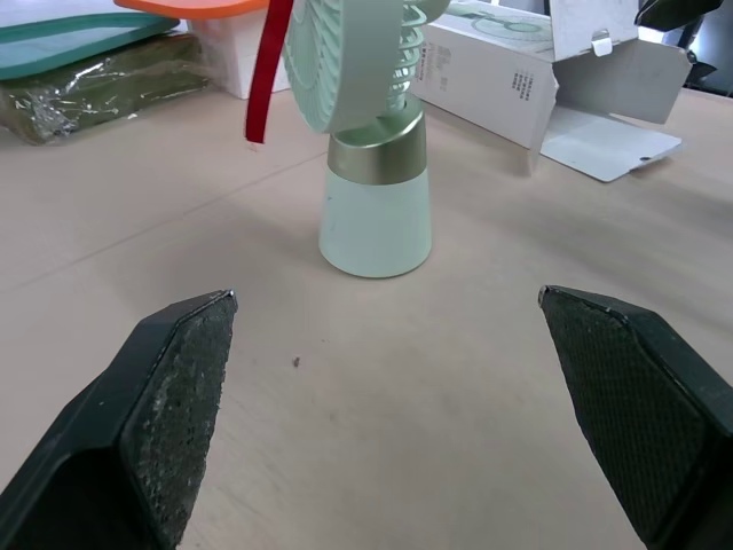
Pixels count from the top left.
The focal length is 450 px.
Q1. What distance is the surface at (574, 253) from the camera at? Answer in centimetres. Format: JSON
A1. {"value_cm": 32.7}

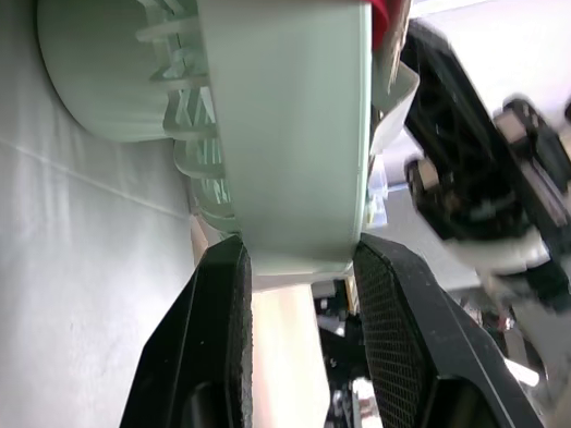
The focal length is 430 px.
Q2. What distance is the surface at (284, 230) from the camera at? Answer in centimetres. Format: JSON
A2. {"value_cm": 8.6}

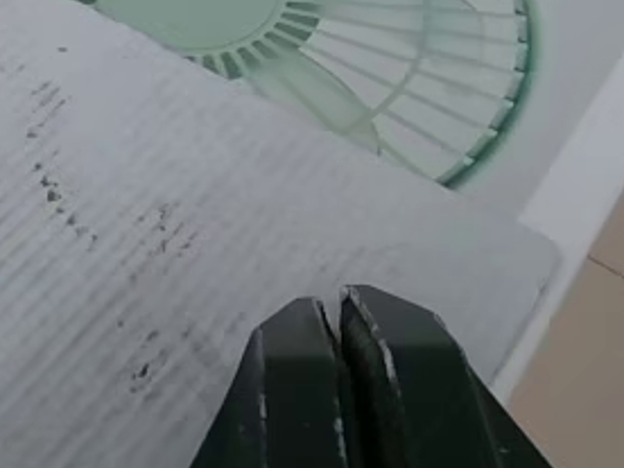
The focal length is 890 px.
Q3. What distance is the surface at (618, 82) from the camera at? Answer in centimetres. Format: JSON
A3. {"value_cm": 13.7}

